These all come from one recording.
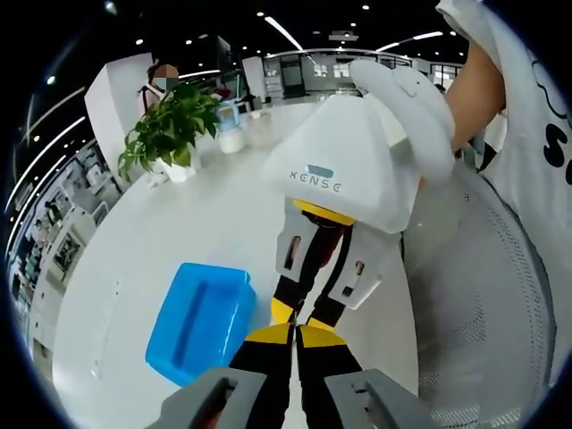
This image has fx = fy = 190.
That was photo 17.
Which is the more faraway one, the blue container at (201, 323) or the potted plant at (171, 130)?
potted plant

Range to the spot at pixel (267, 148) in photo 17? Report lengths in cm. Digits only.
62.9

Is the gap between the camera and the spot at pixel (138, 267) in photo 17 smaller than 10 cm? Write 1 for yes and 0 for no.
0

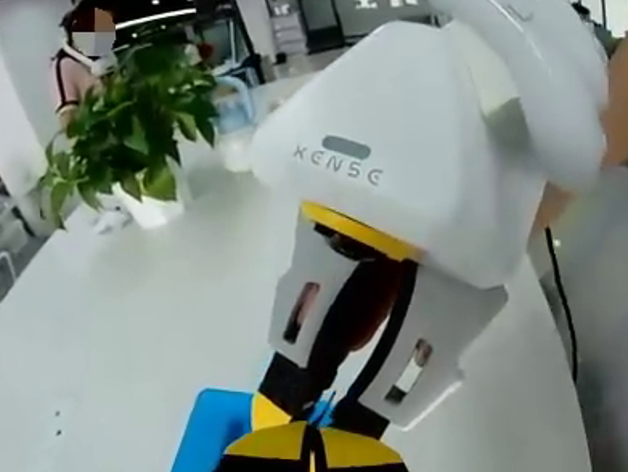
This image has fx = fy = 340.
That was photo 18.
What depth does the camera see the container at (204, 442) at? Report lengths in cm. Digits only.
24.7

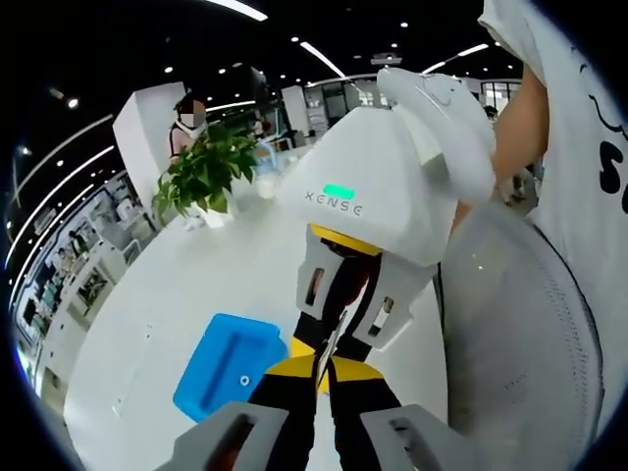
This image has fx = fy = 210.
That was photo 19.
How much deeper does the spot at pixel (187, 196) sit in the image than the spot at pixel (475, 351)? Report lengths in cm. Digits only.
28.7

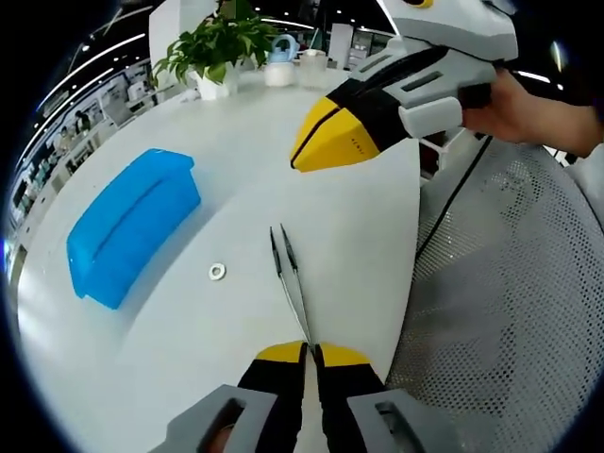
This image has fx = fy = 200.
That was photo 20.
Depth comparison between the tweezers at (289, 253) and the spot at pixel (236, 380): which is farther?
tweezers at (289, 253)

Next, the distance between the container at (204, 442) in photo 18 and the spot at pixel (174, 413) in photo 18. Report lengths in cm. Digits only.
8.5

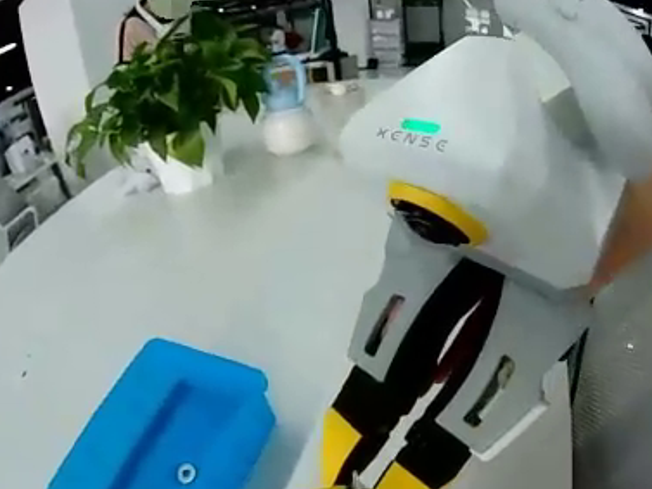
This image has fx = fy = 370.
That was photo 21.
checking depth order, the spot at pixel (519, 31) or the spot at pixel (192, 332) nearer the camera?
spot at pixel (519, 31)

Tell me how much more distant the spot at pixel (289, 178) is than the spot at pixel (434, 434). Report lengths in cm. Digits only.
51.8

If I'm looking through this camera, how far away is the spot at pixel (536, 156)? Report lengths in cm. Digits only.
6.3

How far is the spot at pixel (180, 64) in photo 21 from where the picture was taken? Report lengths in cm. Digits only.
51.6

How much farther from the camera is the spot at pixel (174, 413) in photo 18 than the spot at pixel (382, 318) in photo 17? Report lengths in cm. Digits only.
9.4

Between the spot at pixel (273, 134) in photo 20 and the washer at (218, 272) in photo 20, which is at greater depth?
spot at pixel (273, 134) in photo 20

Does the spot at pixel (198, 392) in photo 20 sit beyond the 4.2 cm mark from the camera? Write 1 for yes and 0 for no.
1

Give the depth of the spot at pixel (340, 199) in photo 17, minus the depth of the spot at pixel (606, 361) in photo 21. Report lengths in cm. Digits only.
-16.8

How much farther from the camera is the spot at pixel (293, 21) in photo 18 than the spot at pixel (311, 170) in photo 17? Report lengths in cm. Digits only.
451.7

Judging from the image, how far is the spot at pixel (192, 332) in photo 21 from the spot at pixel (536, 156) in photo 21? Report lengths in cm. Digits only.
35.8

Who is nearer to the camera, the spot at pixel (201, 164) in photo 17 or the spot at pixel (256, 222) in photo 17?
spot at pixel (256, 222) in photo 17

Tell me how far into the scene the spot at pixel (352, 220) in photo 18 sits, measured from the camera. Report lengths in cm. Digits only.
6.8

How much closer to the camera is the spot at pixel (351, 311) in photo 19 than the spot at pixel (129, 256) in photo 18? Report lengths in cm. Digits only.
27.4

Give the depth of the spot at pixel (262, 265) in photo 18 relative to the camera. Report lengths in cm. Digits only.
46.4

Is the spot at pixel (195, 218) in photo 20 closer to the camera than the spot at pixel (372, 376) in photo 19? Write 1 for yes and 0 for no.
0

